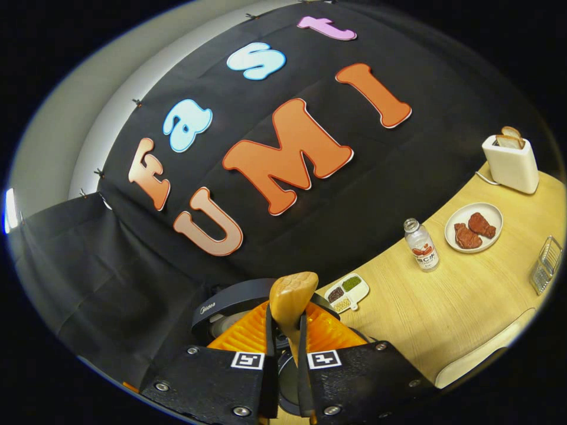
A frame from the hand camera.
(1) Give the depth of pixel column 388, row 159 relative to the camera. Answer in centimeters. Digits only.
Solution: 54.9
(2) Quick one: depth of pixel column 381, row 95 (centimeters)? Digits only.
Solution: 46.5
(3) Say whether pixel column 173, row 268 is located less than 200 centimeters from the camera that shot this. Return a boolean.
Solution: true
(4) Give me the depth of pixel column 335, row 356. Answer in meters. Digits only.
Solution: 0.059
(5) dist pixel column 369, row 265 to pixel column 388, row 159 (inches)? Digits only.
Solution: 17.9
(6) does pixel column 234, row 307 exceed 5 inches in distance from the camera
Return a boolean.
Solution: true
